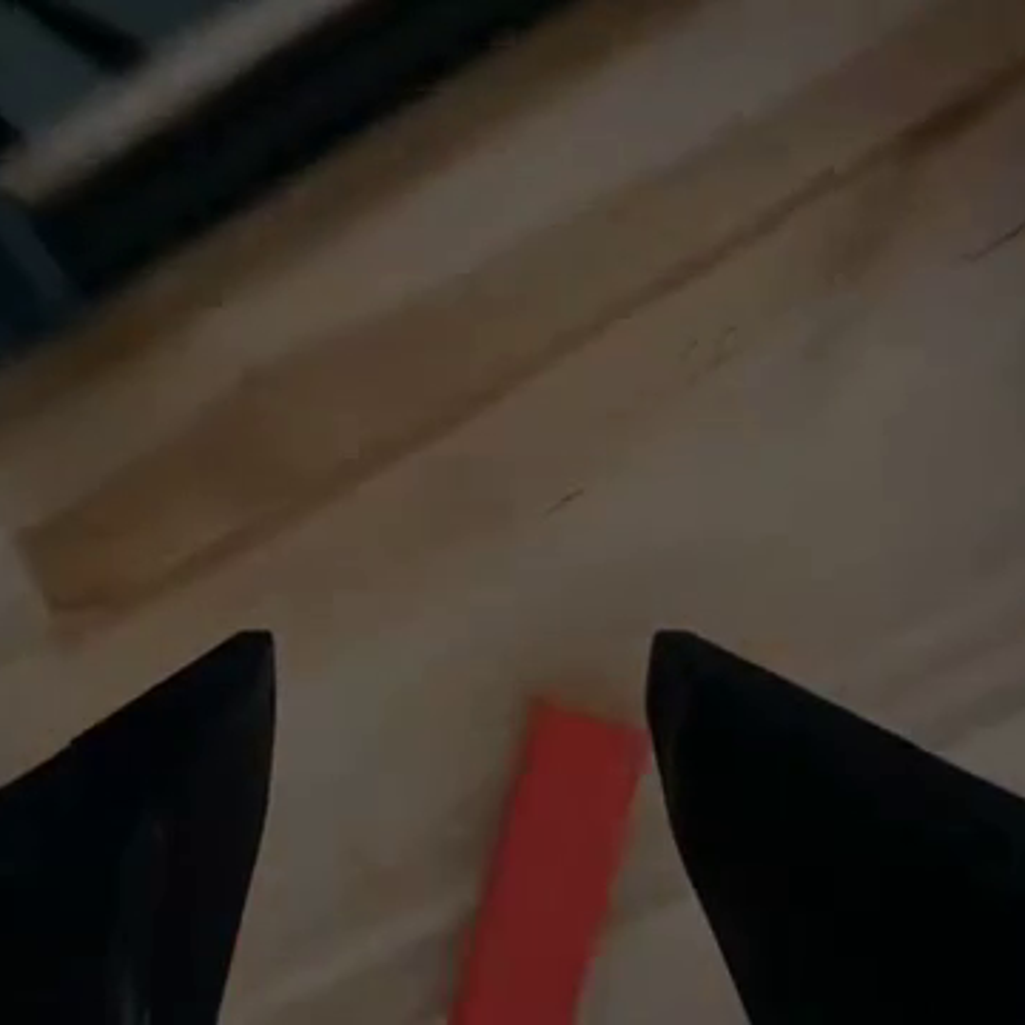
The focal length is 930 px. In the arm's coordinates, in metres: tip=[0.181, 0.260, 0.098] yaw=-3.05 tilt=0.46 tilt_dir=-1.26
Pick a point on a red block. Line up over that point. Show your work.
Red block: pixel (553, 852)
Going straight down, the gripper lands at: (481, 650)
Offset right in the picture ≈ 0.015 m
Offset up in the picture ≈ -0.044 m
Picture right, in the arm's axes = (cos(yaw), sin(yaw)) = (cos(-3.05), sin(-3.05)) = (-0.996, -0.091)
Picture up, in the arm's axes = (-sin(yaw), cos(yaw)) = (0.091, -0.996)
Move = offset right * picture right + offset up * picture up = 0.015 * (-0.996, -0.091) + (-0.044) * (0.091, -0.996) = (-0.019, 0.042) m
Target = tip + move = (0.181, 0.260) + (-0.019, 0.042) = (0.162, 0.302) m
Length of the move = sqrt((-0.019)^2 + 0.042^2) = 0.046 m
Lined up before moving (within 0.02 m)? 0.046 >= 0.02, so no
